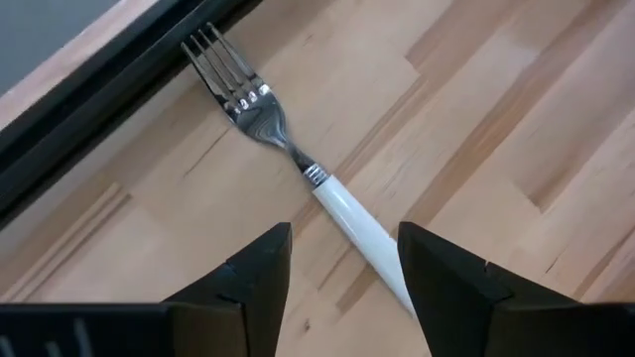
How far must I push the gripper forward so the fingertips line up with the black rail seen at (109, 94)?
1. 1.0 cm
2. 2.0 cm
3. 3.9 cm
3.
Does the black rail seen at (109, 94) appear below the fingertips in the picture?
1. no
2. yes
1.
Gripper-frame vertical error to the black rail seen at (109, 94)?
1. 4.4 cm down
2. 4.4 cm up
2.
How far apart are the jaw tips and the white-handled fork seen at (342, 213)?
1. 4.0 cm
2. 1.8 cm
1.
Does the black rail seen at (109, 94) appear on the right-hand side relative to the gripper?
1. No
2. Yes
1.
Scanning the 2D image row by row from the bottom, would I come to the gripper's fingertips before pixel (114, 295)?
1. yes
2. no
2.
